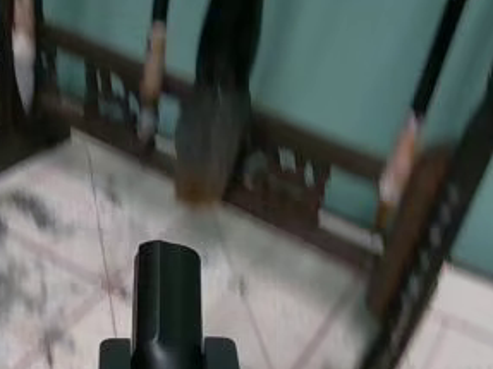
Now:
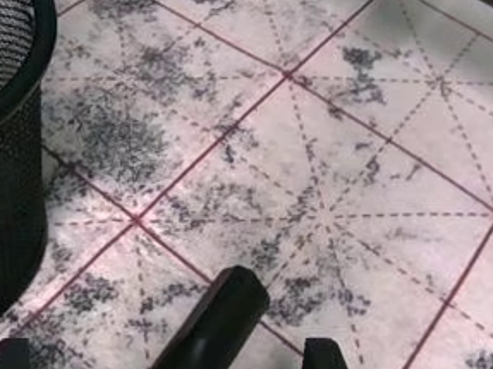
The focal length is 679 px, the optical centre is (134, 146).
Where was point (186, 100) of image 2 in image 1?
[19, 314]
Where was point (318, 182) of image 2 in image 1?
out of view
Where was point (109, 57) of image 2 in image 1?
out of view
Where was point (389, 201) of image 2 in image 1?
out of view
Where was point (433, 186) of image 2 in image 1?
out of view
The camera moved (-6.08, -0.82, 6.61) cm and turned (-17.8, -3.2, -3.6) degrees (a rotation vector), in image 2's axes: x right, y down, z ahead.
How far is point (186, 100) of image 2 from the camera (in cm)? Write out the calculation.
Match in image 1: (19, 314)
Lens distortion: small
With the camera's turn undone = (19, 314) rotated by (17.8, 3.2, 3.6) degrees = (57, 93)
Disparity in x = 57 - 186 = -129 px
Pixels from centre = 57 - 134 = -77 px
Depth = (focal length * move right - pixels from centre * move ahead) / disparity = (679 * (-6.08) - (-77) * 6.61) / (-129) = (-4128.32 - (-508.97)) / (-129) = -3619.35 / (-129) = 28.1 cm
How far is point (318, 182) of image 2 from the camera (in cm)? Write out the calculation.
Match in image 1: out of view, so can't triangulate
Depth ~ 25.9 cm
